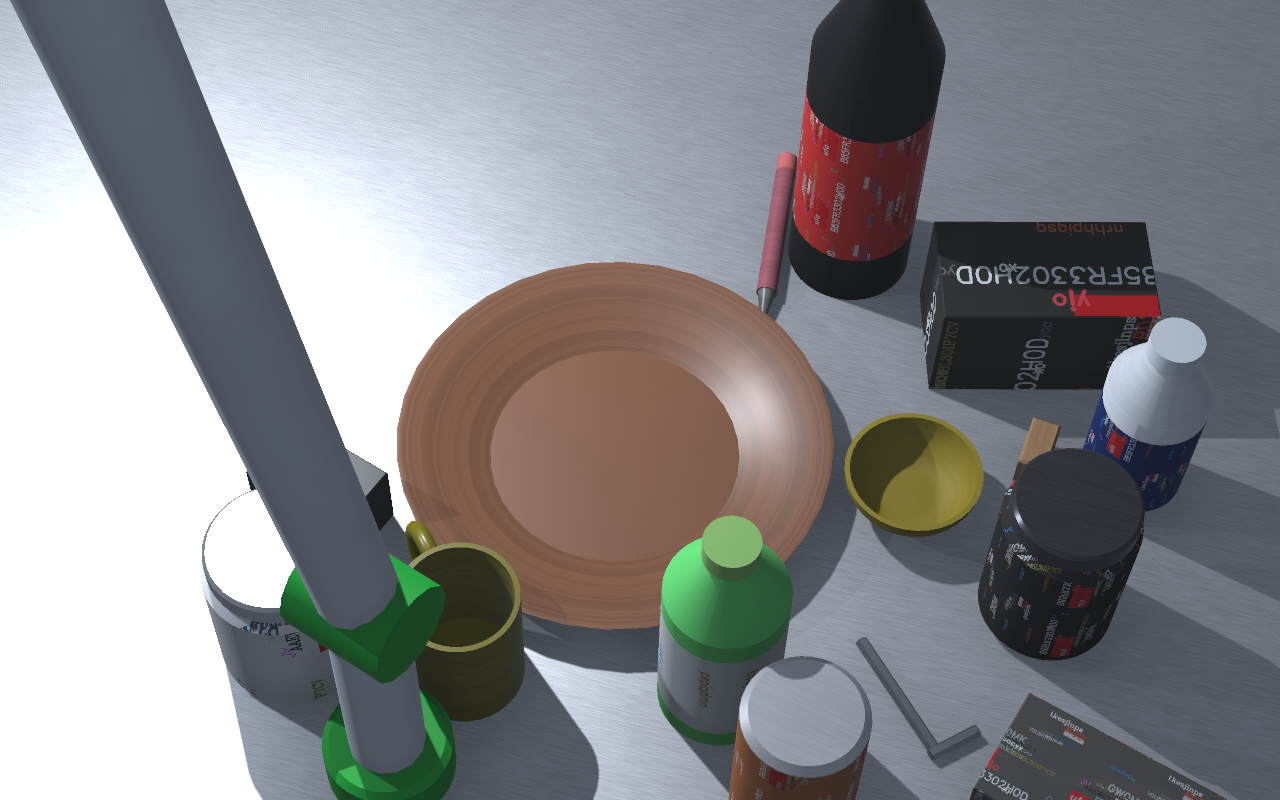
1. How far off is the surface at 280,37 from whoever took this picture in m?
It's roughly 1.52 m from the lens.
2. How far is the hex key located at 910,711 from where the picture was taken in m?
Close to 1.24 m.
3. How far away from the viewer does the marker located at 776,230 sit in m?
1.41 m, roughly.
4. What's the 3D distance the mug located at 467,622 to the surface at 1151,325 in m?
About 0.43 m, straight-line.
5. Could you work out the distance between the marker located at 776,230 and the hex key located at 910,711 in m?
0.34 m
